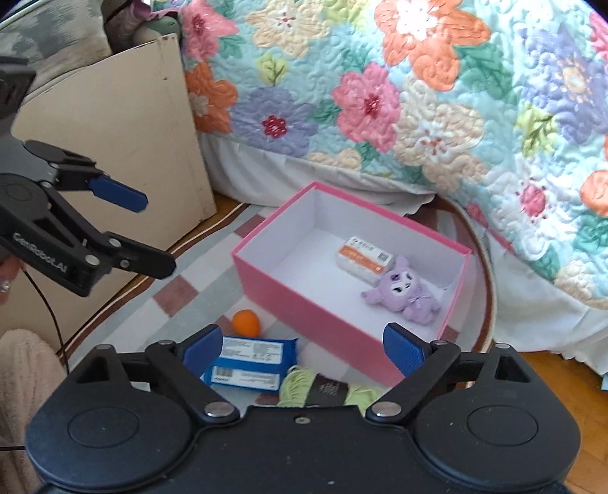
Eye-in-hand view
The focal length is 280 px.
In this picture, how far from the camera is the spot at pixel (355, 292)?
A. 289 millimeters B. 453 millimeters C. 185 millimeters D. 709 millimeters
B
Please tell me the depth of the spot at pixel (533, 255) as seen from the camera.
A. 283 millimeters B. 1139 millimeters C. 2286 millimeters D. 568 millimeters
A
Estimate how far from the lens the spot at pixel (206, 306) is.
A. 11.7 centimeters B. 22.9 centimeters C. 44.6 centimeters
C
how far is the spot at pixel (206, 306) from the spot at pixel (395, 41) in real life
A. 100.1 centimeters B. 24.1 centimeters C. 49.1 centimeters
C
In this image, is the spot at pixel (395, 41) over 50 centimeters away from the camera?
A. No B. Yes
A
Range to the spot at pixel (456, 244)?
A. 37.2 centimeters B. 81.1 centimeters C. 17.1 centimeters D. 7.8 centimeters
A
